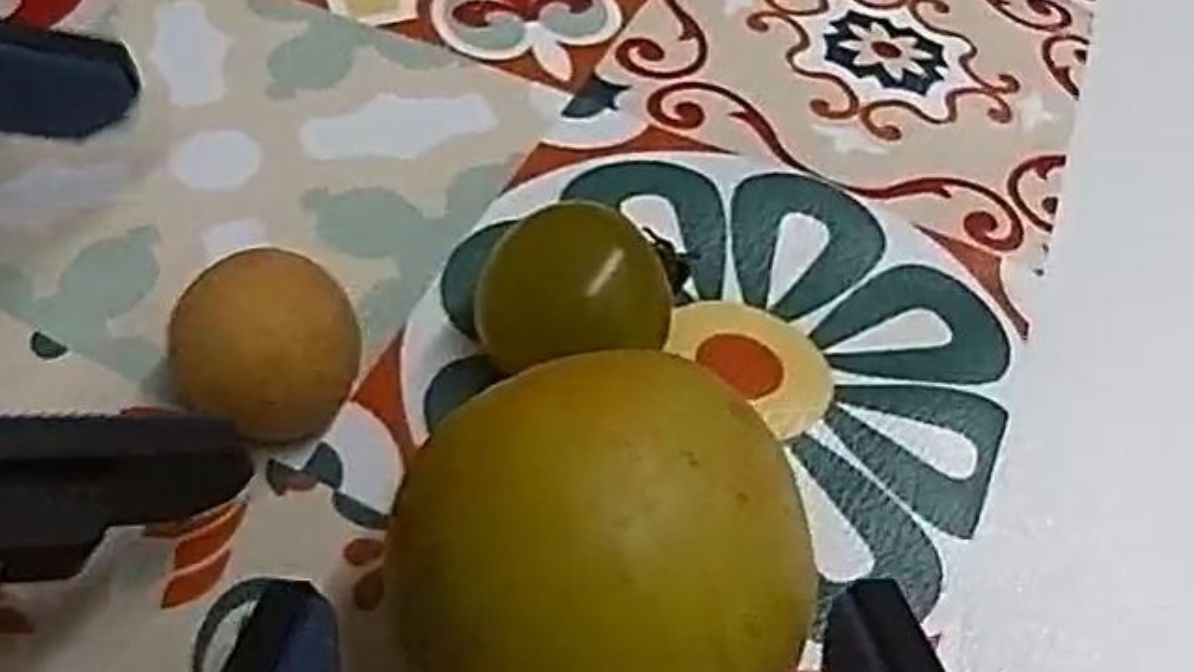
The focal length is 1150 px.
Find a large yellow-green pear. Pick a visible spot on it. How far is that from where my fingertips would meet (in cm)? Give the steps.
Where the fingertips would meet: pixel (590, 614), depth ≈ 12.9 cm
Large yellow-green pear: pixel (607, 572), depth ≈ 10.7 cm
Forward = object depth - fingertip depth = 10.7 - 12.9 = -2.2 cm
Right of the fingertips ≈ 0.1 cm
Down from the fingertips ≈ -1.0 cm
Straight-line distance = √(forward² + right² + down²) = √((-2.2)² + 0.1² + (-1.0)²) = 2.4 cm
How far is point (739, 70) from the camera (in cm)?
22.4
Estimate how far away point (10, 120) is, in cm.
15.7
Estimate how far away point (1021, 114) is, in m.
0.222
